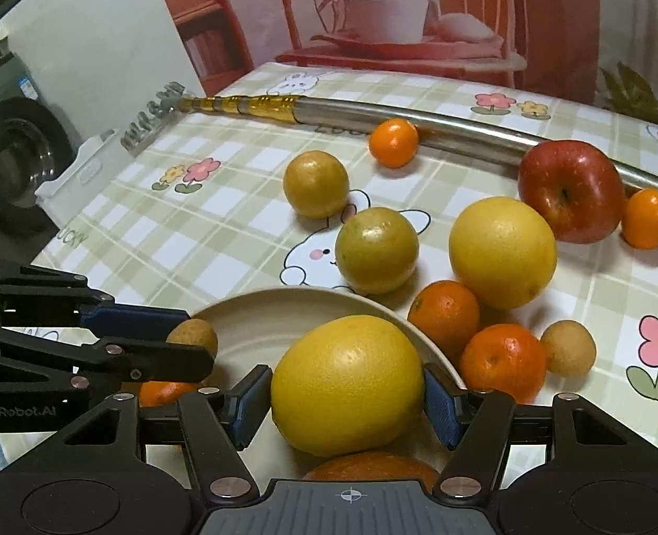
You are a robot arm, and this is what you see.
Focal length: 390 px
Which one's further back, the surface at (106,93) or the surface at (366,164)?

The surface at (106,93).

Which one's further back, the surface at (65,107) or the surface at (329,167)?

The surface at (65,107).

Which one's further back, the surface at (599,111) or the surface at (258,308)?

The surface at (599,111).

